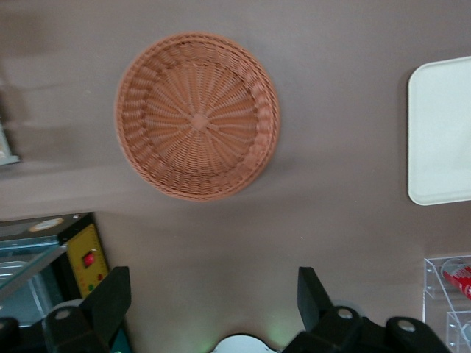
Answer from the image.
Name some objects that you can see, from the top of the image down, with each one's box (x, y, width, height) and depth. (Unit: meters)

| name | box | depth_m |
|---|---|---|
| round wicker basket | [116, 32, 164, 170] | 0.547 |
| white plastic tray | [408, 57, 63, 148] | 0.513 |
| black and yellow machine | [0, 213, 132, 140] | 0.485 |
| clear acrylic rack | [422, 256, 49, 97] | 0.630 |

